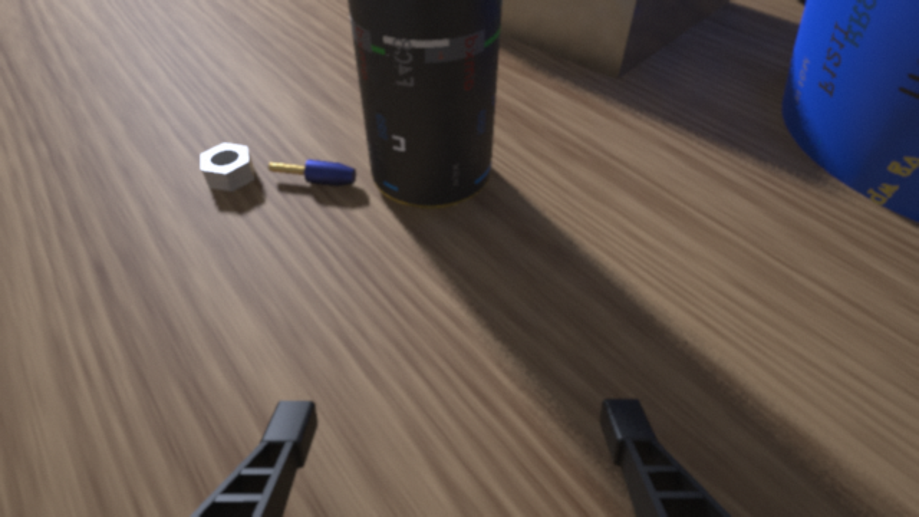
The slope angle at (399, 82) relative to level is 90°.
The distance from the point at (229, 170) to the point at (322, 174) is 3.9cm.
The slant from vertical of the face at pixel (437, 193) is 0°.
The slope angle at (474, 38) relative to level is 90°.
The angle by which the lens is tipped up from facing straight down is 43°.
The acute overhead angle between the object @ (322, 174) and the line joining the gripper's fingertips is 9°.
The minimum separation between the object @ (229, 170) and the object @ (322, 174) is 0.7cm.
